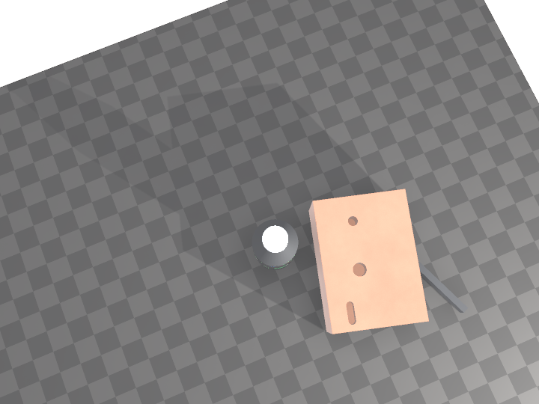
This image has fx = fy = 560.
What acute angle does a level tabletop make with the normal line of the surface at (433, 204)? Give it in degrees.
About 90°
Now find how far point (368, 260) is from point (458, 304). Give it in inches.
About 5.8 in
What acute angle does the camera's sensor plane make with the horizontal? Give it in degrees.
About 11°
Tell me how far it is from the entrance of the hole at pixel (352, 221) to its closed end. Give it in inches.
About 0.8 in
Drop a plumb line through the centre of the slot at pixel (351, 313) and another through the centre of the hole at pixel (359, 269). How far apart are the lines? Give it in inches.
About 2.1 in
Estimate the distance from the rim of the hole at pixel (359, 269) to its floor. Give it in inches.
About 0.6 in
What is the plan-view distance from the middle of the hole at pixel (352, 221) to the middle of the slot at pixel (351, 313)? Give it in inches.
About 4.4 in
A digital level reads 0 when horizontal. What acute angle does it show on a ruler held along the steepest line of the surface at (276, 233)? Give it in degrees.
About 0°
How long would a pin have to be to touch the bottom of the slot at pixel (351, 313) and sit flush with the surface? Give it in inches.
About 0.5 in
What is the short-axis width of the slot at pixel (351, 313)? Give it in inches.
About 0.4 in
